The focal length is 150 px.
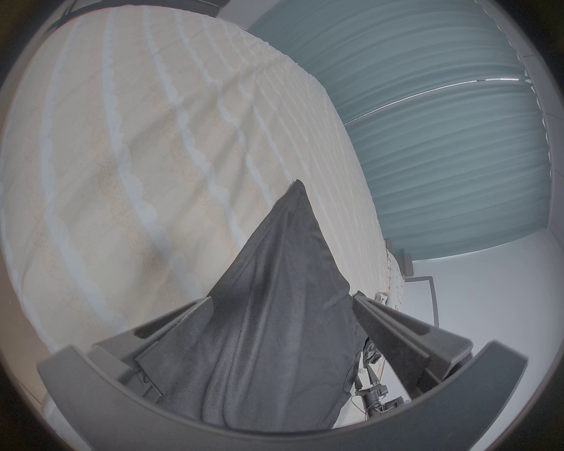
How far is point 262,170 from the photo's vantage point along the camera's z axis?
0.225m

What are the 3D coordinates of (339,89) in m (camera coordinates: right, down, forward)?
(0.516, -1.216, 1.020)

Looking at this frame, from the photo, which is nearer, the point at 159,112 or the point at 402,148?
the point at 159,112

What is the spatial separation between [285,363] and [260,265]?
6.32 inches

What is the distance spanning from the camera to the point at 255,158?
0.717 ft

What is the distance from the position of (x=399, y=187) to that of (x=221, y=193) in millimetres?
1652

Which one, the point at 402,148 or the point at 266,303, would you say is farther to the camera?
the point at 402,148

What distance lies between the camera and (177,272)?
4.62 inches

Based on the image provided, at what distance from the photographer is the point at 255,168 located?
215mm

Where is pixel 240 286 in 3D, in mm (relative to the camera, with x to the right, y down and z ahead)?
(-46, 67, 160)

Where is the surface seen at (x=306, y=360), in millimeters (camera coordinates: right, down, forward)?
(43, 236, 212)

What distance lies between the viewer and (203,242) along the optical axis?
5.57 inches

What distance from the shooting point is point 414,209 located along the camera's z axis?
49.09 inches

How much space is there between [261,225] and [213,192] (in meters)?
0.077

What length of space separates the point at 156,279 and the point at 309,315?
23.5 cm

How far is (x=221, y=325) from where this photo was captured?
0.133 m

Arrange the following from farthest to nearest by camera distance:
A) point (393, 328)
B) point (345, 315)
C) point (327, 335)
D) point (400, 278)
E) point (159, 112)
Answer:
point (400, 278) → point (345, 315) → point (327, 335) → point (159, 112) → point (393, 328)

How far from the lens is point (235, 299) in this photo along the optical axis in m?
0.151

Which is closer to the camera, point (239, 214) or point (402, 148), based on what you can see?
point (239, 214)

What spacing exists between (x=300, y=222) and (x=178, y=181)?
0.190 metres

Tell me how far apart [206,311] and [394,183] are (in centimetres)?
169.1

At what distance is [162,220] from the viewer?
11.6cm

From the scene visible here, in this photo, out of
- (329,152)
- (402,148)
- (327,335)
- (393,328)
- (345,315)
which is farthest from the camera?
(402,148)
